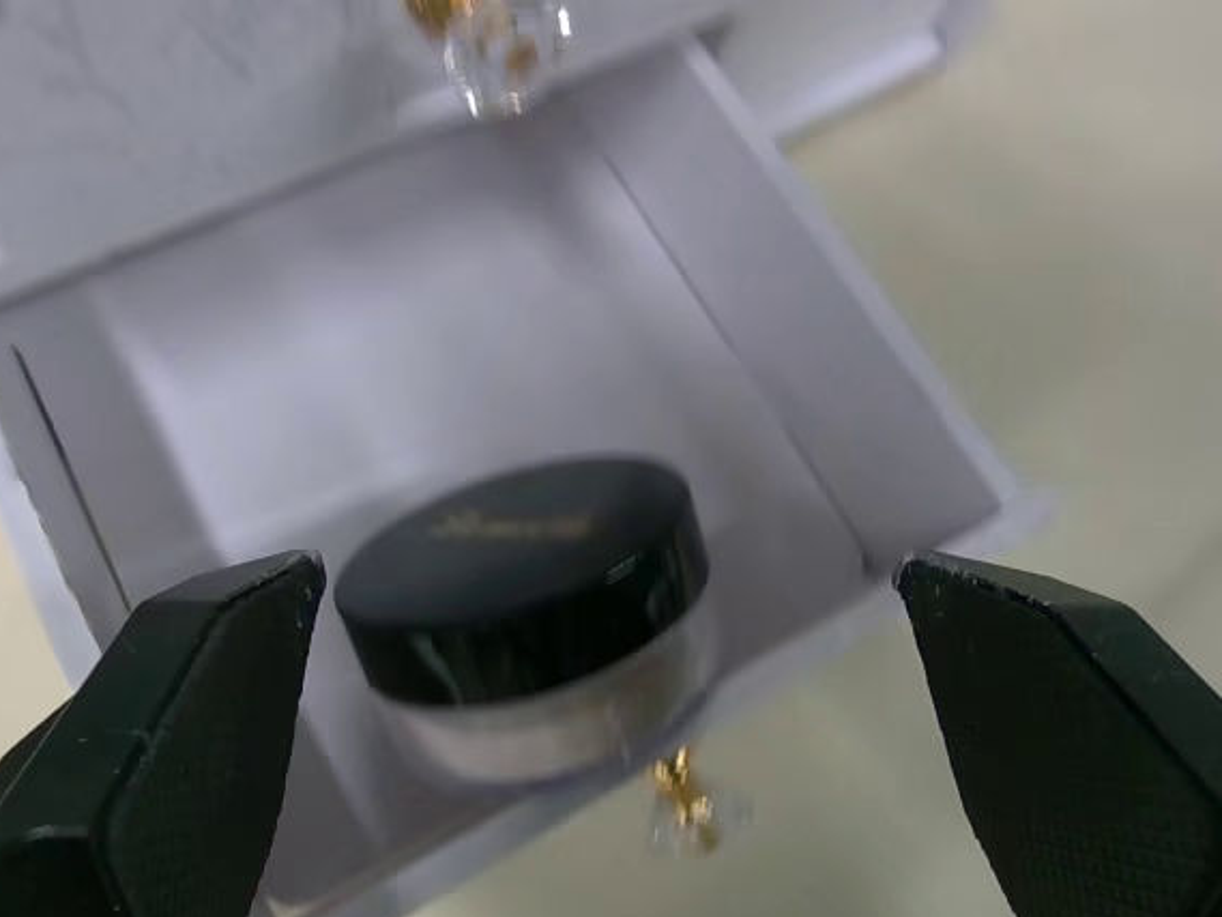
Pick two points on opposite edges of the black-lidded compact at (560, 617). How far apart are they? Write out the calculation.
Real span ≈ 4.7 cm
Edges: (365, 670), (707, 578)
Span in the image = √((707 − 365)² + (670 − 578)²) = 354 px
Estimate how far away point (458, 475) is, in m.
0.176
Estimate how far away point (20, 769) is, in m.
0.058
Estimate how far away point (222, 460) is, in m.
0.168
